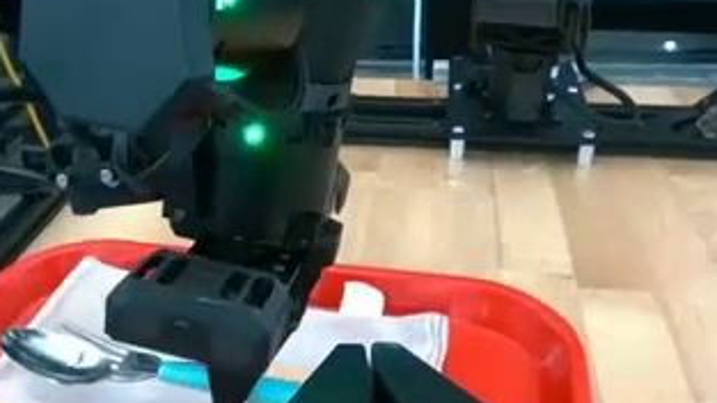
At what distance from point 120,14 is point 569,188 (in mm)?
445

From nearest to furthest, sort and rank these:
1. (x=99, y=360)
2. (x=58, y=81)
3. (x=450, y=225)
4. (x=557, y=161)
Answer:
(x=58, y=81), (x=99, y=360), (x=450, y=225), (x=557, y=161)

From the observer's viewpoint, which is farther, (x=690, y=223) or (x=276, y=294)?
(x=690, y=223)

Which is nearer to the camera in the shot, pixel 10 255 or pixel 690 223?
pixel 10 255

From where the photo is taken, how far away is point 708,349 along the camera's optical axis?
1.399 ft

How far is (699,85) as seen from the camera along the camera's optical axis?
0.747 meters

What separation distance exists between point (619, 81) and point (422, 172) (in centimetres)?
27.2

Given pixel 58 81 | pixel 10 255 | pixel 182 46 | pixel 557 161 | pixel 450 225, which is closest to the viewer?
pixel 182 46

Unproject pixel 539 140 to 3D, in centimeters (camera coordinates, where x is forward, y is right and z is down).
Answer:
(63.5, 14.7, -4.9)

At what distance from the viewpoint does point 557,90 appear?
0.694m

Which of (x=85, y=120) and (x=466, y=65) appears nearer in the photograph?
(x=85, y=120)

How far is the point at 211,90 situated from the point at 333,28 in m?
0.062

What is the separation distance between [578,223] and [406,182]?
0.440 feet

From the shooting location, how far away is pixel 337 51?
0.907 feet

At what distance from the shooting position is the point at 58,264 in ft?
1.509

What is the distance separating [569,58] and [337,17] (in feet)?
1.747

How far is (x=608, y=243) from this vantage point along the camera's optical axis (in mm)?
523

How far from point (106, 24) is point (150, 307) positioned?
0.094 m

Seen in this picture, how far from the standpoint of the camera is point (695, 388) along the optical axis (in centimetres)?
40.0

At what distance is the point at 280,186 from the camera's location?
0.279m

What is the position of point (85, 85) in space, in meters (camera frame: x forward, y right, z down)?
(0.230, -0.086, -0.036)

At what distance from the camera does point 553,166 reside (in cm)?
62.6

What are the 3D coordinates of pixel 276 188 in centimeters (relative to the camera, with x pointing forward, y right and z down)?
(27.8, -3.2, -0.5)
